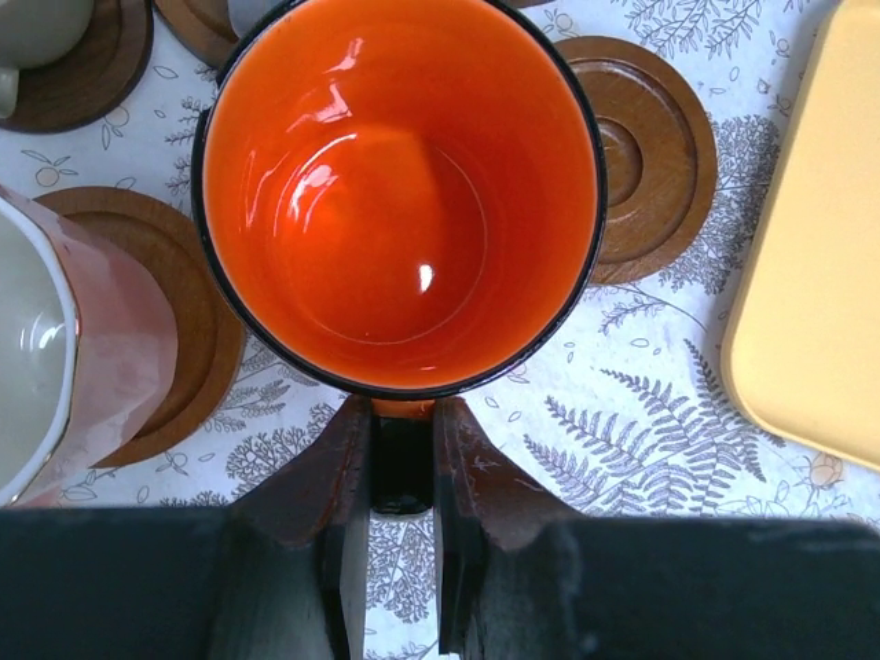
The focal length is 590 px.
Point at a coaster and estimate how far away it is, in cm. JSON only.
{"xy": [645, 103], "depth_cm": 26.3}
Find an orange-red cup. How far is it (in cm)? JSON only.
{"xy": [398, 184], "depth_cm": 16.5}
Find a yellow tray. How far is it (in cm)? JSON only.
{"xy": [860, 360], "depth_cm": 28.2}
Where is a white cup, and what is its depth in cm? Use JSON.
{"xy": [6, 337], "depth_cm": 20.2}
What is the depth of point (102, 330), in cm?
13.7
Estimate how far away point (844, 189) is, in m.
0.282
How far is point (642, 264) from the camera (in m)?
0.260
